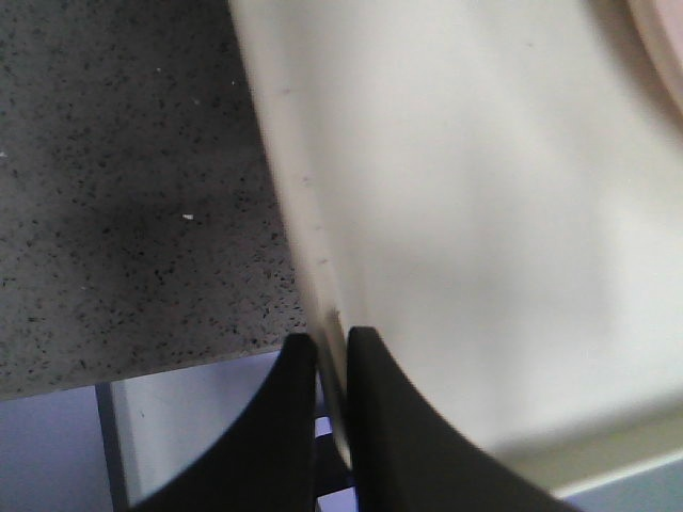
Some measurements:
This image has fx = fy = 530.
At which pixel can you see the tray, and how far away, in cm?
(480, 212), 13.7cm
